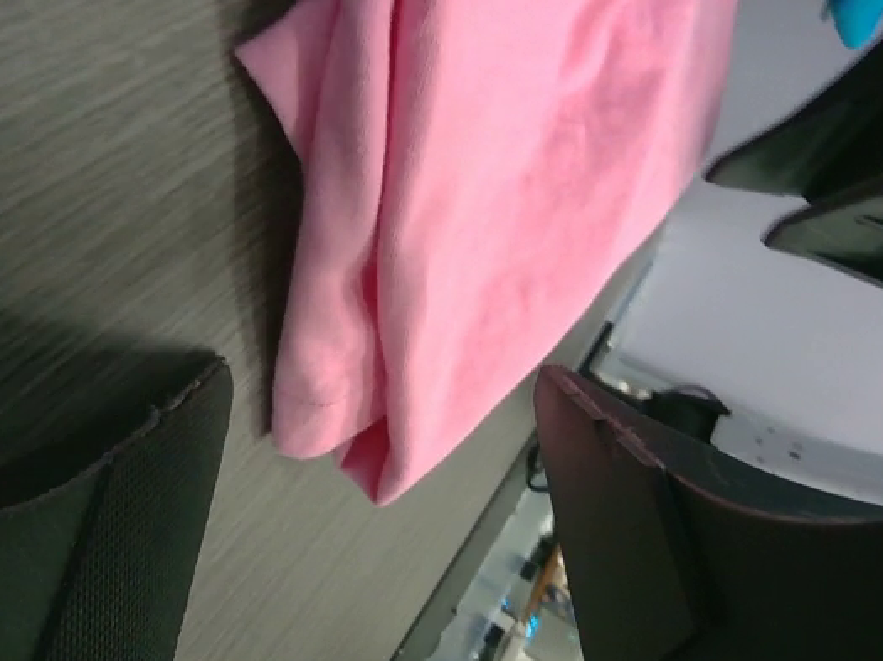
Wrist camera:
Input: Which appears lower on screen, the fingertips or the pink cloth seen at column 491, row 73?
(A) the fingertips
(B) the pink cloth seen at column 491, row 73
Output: A
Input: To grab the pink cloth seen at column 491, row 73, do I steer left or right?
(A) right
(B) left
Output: A
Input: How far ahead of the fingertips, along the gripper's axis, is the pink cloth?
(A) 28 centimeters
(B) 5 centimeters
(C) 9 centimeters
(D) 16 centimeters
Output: B
